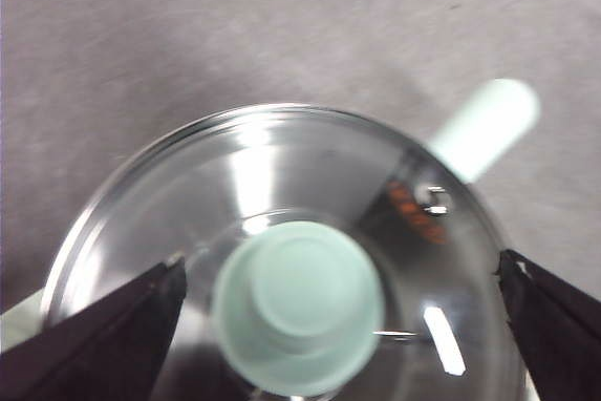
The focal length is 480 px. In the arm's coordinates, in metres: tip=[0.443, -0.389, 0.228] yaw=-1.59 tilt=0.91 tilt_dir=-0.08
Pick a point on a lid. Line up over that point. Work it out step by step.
Lid: at (220, 193)
Spot straight below the gripper: (347, 267)
Gap right in the picture ≈ -0.049 m
Gap up in the picture ≈ 0.055 m
Picture right, in the arm's axes = (cos(yaw), sin(yaw)) = (cos(-1.59), sin(-1.59)) = (-0.019, -1.000)
Picture up, in the arm's axes = (-sin(yaw), cos(yaw)) = (1.000, -0.019)
Move = gap right × picture right + gap up × picture up = -0.049 × (-0.019, -1.000) + 0.055 × (1.000, -0.019) = (0.056, 0.048) m
Target = tip + move = (0.443, -0.389) + (0.056, 0.048) = (0.499, -0.341) m
Length of the move = √(0.056² + 0.048²) = 0.074 m
Lined up to begin with (within 0.02 m)? 0.074 ≥ 0.02, so no
